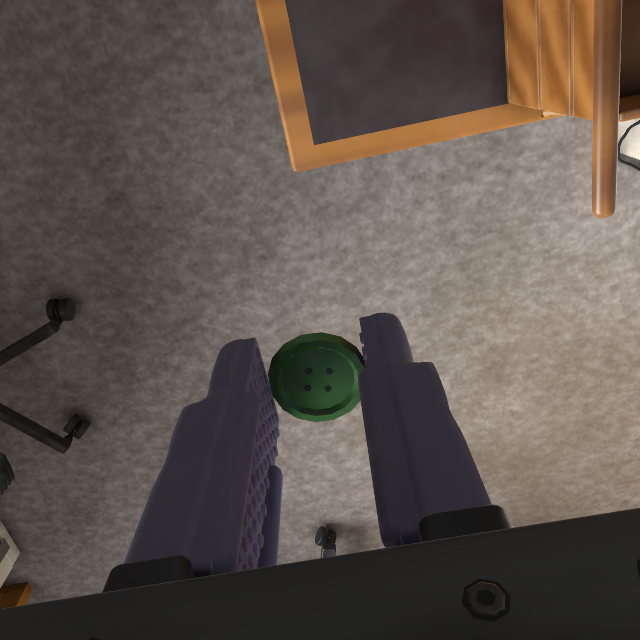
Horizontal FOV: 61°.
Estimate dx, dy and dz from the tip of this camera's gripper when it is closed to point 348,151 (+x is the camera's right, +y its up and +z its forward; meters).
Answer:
(0.026, 0.161, 0.323)

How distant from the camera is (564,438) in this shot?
4.701 ft

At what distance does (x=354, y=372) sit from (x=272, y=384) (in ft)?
0.074

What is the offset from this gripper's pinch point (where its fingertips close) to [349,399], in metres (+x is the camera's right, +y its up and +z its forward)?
(0.009, -0.008, -0.001)

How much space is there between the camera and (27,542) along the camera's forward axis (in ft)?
5.127

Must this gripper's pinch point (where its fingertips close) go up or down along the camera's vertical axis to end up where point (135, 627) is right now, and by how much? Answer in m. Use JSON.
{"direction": "down", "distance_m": 0.020}

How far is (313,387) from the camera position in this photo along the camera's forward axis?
15.1cm

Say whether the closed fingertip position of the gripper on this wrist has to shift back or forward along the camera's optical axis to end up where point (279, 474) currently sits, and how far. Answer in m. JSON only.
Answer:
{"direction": "back", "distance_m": 0.022}

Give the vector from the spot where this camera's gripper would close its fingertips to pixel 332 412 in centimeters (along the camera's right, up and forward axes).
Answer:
(0.4, -1.2, 0.1)

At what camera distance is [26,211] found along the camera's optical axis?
115.5 cm

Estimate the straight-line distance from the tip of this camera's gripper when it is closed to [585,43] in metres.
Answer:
0.280

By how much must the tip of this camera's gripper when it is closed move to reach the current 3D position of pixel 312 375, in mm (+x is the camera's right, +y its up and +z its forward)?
(-1, -1, -3)

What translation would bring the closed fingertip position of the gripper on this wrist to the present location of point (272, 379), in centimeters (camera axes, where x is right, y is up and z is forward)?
(-1.2, -0.2, -0.5)

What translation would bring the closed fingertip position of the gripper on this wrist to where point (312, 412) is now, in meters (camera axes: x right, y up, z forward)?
(-0.001, -0.012, 0.001)

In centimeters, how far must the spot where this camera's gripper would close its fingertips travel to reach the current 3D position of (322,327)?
113.0

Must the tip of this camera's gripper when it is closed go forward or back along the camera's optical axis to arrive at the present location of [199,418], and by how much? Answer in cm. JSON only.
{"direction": "back", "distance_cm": 3.8}

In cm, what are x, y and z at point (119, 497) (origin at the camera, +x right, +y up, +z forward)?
(-55.1, -48.8, 149.6)

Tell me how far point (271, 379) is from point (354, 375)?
23mm

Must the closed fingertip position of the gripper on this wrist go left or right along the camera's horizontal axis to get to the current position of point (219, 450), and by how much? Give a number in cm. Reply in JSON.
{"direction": "left", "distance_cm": 1.9}

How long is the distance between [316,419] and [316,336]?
0.026 meters
